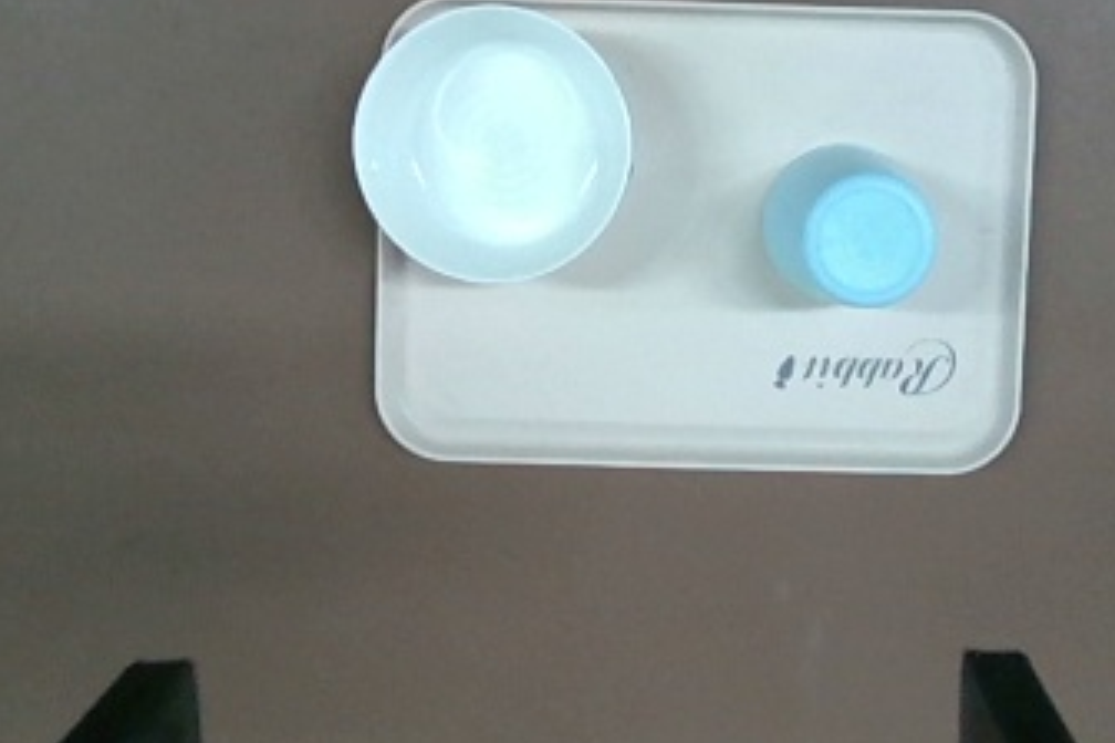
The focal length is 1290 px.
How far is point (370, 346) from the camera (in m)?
0.612
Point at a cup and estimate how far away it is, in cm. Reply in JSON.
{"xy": [844, 220], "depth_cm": 52.1}
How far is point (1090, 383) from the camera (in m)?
0.620
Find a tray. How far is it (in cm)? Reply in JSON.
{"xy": [662, 353], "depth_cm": 61.5}
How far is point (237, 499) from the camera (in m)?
0.615
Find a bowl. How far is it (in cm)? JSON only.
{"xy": [492, 114], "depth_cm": 59.0}
